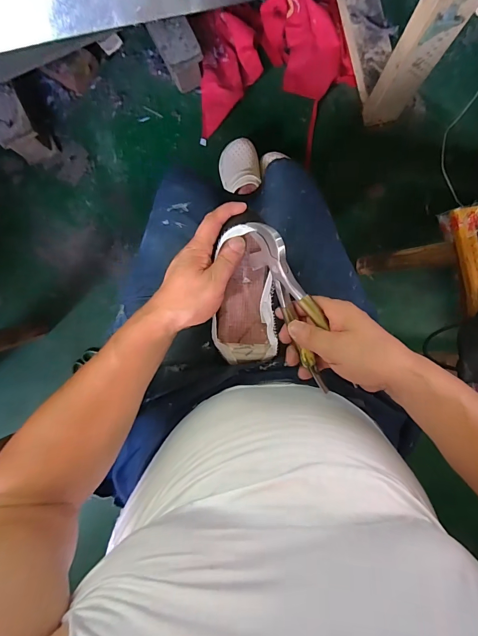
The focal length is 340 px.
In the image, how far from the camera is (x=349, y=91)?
92.1cm

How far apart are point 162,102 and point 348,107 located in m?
0.512

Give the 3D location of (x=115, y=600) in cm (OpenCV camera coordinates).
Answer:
(-7.0, 16.6, 21.3)

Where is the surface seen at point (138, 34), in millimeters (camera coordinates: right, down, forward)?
(-252, -751, 953)

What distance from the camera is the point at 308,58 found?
91.5cm

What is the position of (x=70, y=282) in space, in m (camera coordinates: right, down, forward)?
(-0.438, -0.095, 0.992)

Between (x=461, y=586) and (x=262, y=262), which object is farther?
(x=262, y=262)

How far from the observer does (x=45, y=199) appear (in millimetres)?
983

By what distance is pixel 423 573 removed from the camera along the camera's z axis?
0.220 m

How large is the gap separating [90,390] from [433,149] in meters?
1.047

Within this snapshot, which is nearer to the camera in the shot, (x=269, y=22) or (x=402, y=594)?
(x=402, y=594)

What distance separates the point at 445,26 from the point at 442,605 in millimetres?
871

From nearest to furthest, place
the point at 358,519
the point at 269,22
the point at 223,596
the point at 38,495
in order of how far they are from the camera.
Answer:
the point at 223,596, the point at 358,519, the point at 38,495, the point at 269,22

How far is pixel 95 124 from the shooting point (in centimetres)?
97.7

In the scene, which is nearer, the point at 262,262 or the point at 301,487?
the point at 301,487

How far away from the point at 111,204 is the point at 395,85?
0.774 meters

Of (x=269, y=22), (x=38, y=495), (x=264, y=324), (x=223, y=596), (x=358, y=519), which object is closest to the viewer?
(x=223, y=596)

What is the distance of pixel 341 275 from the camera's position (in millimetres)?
481

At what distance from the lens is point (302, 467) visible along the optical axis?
0.295m

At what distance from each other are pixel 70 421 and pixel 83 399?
21 millimetres

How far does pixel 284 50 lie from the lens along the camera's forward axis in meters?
0.942

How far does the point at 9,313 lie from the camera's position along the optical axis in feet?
3.460

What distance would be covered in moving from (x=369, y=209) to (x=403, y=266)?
0.889 feet
